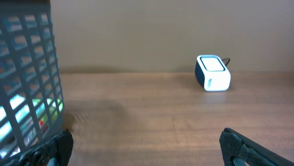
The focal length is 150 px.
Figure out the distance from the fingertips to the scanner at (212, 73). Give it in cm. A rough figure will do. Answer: 45 cm, roughly.
